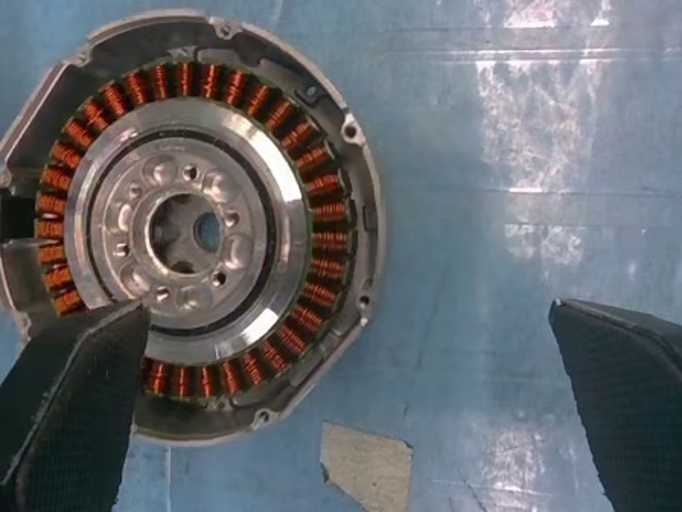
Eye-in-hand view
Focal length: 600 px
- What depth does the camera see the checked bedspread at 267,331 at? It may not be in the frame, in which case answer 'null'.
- null
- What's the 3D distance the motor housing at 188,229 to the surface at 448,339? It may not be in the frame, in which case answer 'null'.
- 70 mm.
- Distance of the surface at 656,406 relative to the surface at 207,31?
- 106 mm.
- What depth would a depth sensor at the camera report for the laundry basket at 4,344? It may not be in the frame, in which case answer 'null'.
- null
